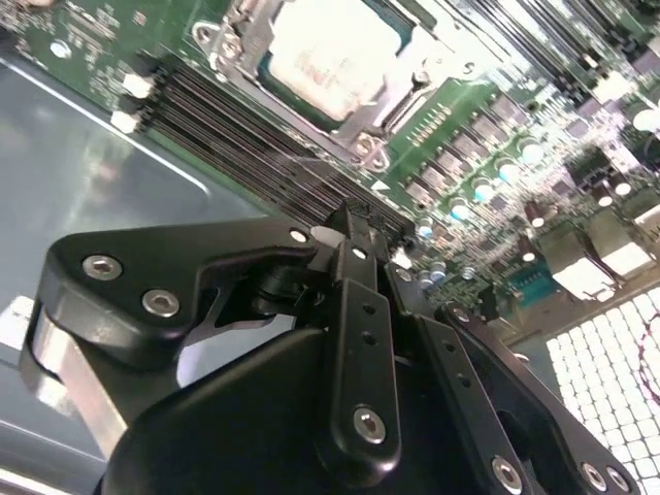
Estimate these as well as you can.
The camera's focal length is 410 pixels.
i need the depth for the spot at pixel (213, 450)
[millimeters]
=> 55 mm.
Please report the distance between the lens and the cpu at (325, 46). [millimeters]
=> It's roughly 158 mm from the lens.
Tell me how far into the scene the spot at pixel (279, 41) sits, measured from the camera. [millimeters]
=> Close to 160 mm.
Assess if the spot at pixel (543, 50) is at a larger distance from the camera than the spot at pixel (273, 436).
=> yes
